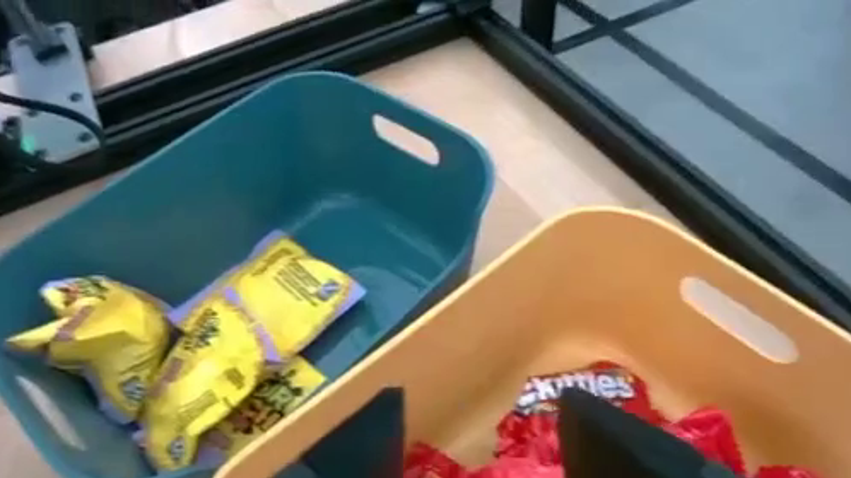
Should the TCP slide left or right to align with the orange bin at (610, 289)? Right.
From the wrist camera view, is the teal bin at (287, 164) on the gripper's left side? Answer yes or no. Yes.
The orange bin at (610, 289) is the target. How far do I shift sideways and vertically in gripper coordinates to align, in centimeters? Right 6.6 cm / down 2.1 cm.
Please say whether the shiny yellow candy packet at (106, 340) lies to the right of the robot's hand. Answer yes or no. No.
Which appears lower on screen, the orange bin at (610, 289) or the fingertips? The fingertips.
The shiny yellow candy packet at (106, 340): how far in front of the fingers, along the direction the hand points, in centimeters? Around 11.9 cm.
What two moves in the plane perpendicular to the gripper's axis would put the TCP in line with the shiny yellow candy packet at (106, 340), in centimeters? Left 15.0 cm / down 3.8 cm.
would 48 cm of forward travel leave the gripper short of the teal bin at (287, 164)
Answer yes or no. No.
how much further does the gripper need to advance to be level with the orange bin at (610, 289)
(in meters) Around 0.135 m.
